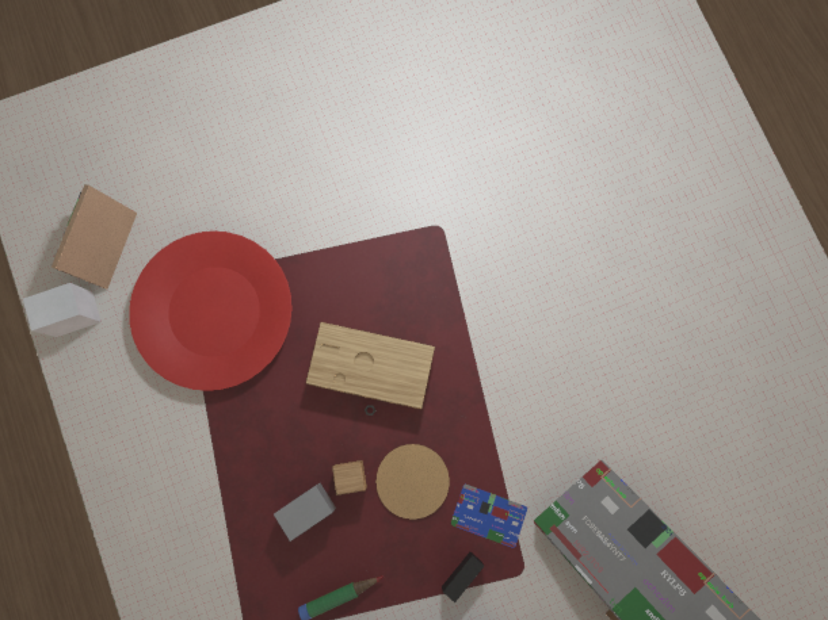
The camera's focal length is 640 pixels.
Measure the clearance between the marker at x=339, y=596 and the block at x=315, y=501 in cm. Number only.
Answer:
8
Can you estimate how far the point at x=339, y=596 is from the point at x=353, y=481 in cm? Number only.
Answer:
14
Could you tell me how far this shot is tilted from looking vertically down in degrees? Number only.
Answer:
10
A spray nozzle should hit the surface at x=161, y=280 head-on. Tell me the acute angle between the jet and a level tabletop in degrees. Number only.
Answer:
69
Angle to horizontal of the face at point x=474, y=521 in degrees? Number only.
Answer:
0
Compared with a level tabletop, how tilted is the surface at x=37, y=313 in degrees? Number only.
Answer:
0
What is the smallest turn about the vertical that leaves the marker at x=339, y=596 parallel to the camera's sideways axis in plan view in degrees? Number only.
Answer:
24
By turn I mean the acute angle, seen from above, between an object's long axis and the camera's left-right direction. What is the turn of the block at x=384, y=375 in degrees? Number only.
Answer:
12
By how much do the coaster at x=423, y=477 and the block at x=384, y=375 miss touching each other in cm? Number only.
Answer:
5
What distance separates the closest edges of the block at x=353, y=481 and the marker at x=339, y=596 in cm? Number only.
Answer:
11
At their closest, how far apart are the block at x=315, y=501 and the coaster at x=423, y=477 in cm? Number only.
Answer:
6
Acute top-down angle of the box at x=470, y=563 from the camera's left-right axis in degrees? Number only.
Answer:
50
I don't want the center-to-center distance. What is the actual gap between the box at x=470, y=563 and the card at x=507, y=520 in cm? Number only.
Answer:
2
